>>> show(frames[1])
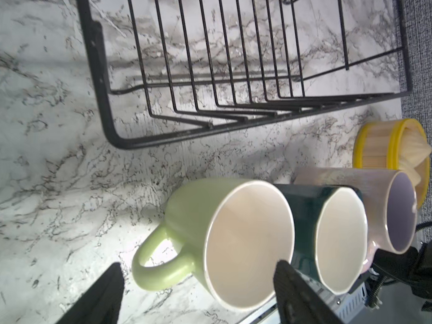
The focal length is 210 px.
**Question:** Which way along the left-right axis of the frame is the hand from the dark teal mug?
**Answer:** left

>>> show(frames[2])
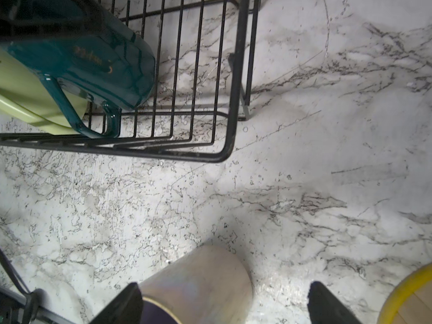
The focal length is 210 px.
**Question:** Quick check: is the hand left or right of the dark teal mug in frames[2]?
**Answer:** right

